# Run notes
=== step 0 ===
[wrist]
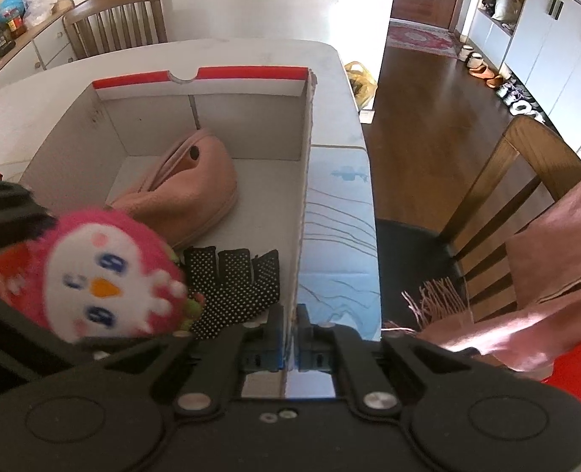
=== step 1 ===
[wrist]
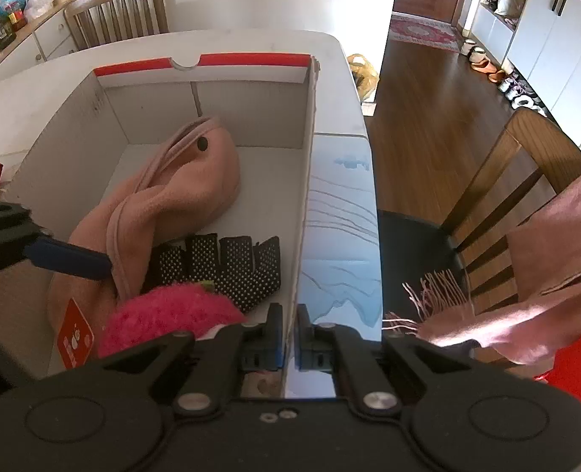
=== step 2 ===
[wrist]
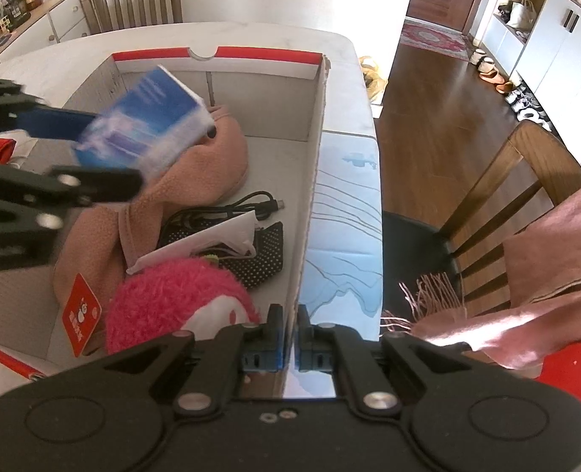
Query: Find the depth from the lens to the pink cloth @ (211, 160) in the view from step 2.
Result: Approximately 0.244 metres.
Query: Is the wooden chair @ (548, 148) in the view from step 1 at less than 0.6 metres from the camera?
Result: Yes.
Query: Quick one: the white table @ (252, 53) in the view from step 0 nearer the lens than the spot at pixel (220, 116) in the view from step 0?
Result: No.
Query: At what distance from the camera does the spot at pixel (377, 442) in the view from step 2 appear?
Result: Close to 0.045 metres.
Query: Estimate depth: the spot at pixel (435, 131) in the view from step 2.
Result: Looks like 1.428 metres.
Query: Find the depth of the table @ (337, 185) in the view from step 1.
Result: Depth: 0.293 metres.
